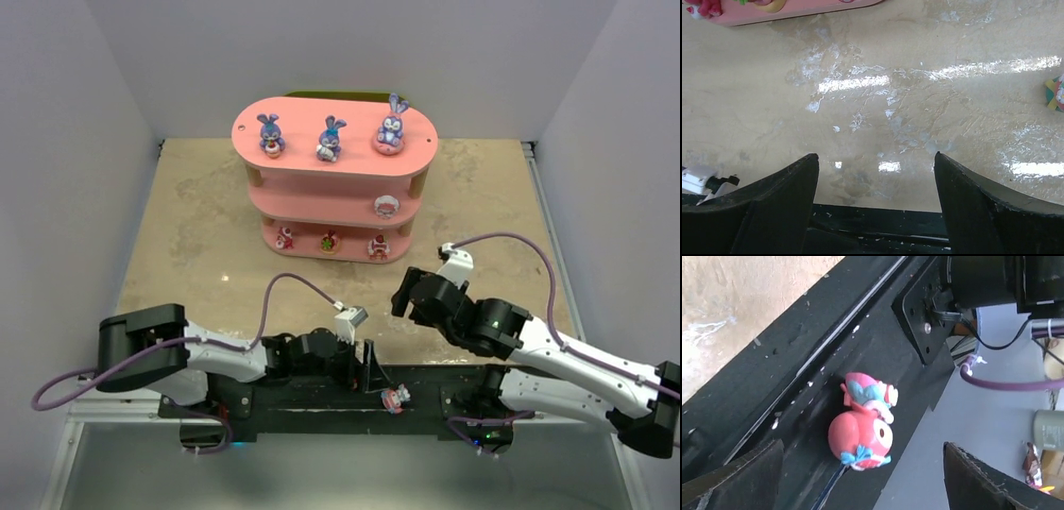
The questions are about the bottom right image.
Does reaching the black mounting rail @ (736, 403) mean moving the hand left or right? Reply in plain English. Relative to the end effector, the black mounting rail @ (736, 403) falls on the left.
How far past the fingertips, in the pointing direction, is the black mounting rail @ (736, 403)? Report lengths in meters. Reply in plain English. Projected onto the approach axis, the distance from the fingertips to the black mounting rail @ (736, 403) comes to 0.028 m.
